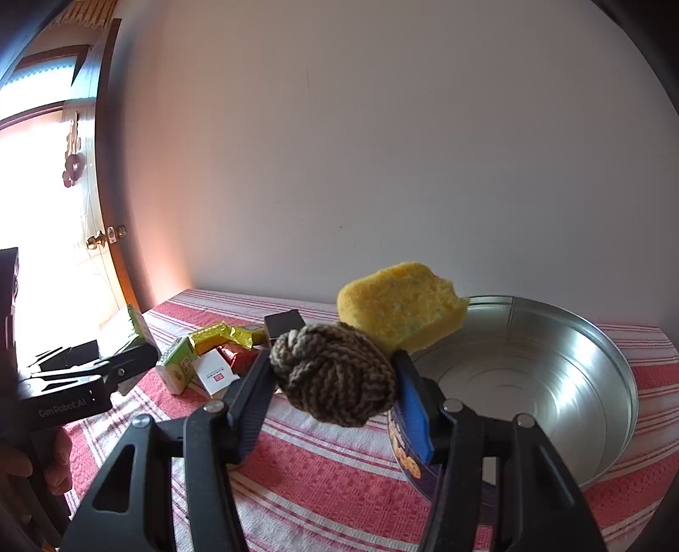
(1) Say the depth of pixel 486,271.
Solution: 349 millimeters.
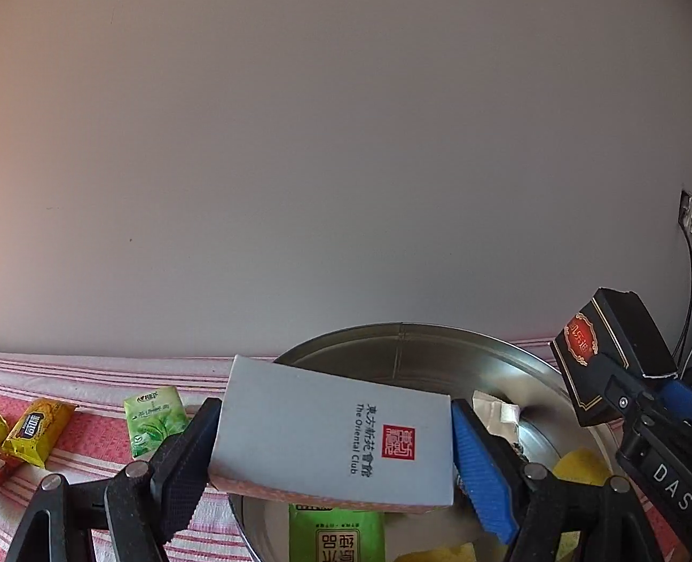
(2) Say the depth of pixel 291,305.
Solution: 350 millimeters.
